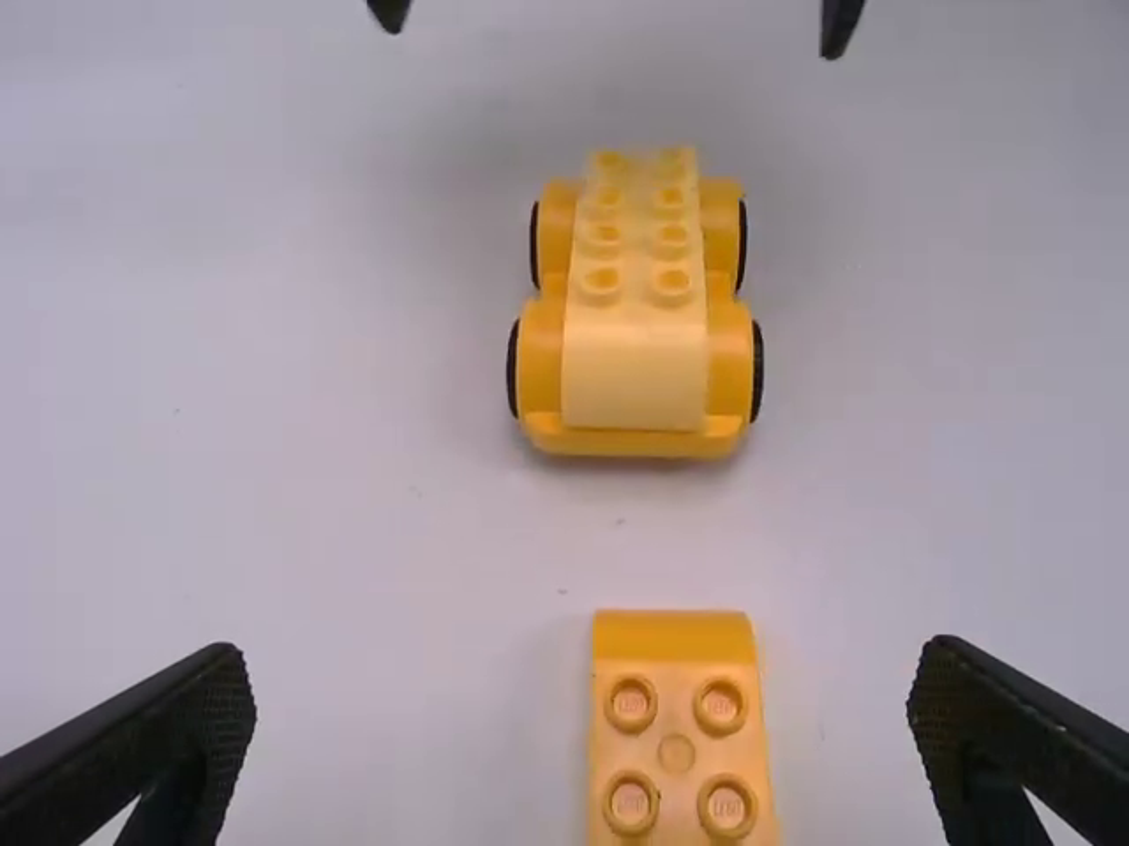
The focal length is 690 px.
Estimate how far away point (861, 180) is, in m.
0.237
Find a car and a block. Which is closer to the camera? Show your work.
Car: at (635, 337), depth ≈ 15.0 cm
Block: at (680, 730), depth ≈ 12.1 cm
Compare the depths: 12.1 < 15.0
Answer: block
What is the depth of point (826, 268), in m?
0.213
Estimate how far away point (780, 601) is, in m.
0.154
